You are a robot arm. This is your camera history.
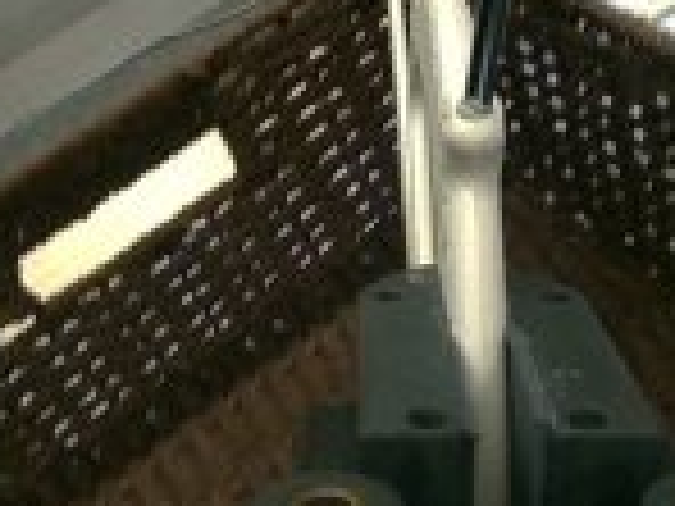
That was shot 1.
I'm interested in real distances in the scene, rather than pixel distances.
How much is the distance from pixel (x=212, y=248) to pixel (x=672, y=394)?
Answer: 162 mm
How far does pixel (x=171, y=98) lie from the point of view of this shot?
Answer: 307 mm
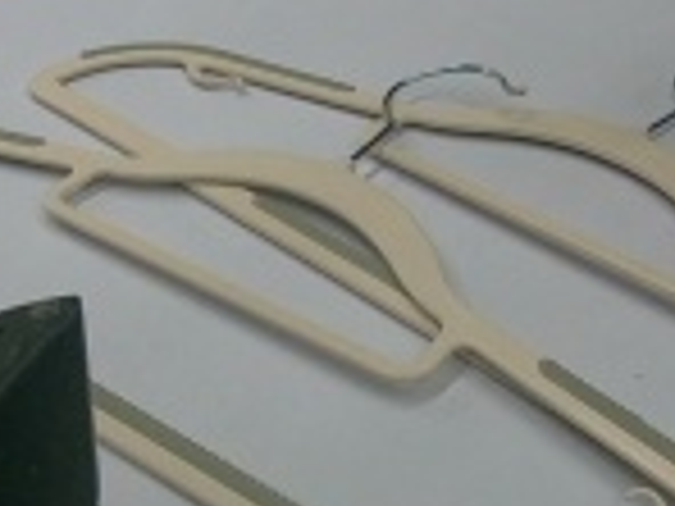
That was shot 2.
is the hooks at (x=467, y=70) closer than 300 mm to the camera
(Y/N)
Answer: N
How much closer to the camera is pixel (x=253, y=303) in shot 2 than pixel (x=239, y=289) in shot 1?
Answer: 65 mm
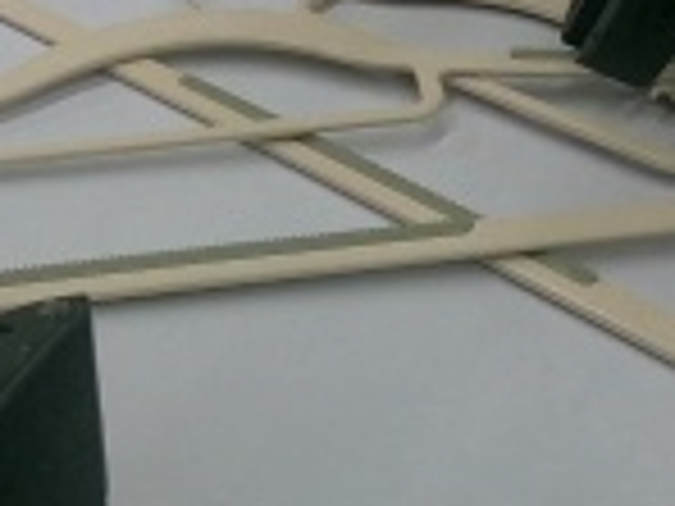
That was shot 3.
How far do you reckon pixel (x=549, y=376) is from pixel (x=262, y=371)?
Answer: 67 mm
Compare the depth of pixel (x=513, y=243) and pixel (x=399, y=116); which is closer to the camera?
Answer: pixel (x=513, y=243)
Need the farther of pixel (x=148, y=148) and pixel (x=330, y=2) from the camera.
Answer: pixel (x=330, y=2)
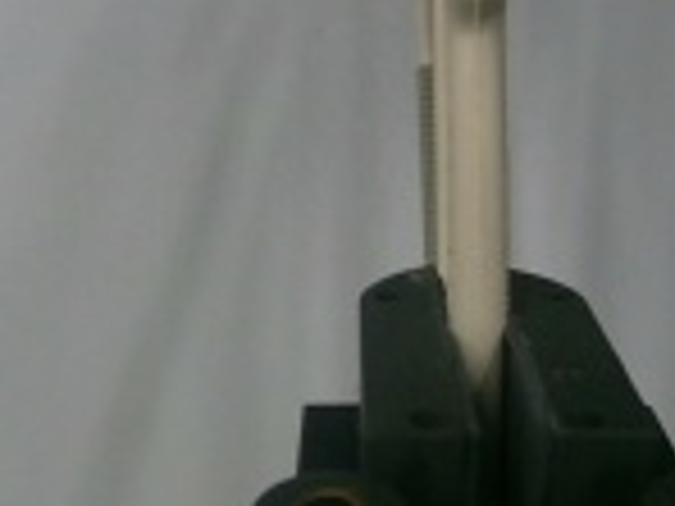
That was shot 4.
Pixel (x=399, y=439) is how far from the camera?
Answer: 79 mm
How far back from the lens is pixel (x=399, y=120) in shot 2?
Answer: 375 mm
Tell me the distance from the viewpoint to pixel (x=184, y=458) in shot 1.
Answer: 351 mm
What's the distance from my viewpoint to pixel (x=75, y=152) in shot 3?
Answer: 294 mm
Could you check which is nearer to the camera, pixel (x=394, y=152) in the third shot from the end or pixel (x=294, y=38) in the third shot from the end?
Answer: pixel (x=394, y=152) in the third shot from the end
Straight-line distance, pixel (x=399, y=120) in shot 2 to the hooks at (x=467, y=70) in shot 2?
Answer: 50 mm
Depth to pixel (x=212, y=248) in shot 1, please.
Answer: 347 mm
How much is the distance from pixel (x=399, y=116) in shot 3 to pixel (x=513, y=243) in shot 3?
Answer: 62 mm
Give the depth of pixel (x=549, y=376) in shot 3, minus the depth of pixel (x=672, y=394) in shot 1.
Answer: -85 mm
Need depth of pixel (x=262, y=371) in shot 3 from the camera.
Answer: 232 mm
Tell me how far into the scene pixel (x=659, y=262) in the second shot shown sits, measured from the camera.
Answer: 309 mm
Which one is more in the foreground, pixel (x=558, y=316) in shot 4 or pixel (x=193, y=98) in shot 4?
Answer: pixel (x=558, y=316) in shot 4
